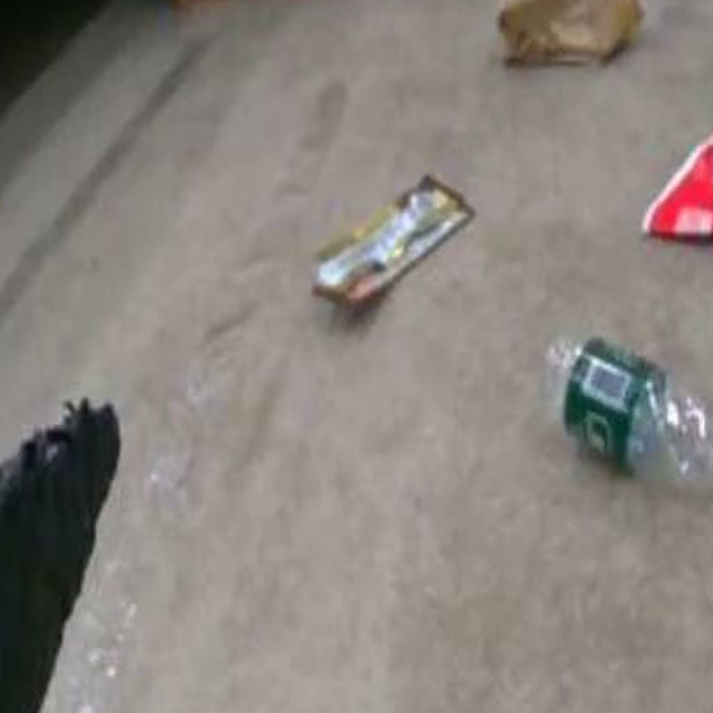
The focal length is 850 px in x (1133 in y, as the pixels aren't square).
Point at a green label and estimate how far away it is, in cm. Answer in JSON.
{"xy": [614, 380], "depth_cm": 60.3}
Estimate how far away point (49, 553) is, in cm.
9.8
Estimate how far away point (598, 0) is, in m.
1.03
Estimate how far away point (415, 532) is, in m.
0.65
